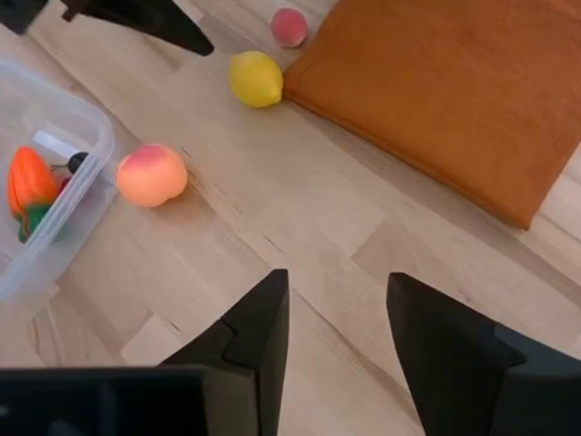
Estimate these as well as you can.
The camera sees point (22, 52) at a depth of 0.423 meters.
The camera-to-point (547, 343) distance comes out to 0.272 meters.
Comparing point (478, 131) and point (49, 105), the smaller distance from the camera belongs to point (478, 131).
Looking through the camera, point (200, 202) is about 0.339 meters away.
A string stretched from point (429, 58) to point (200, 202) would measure 0.232 meters.
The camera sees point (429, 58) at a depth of 0.335 meters.
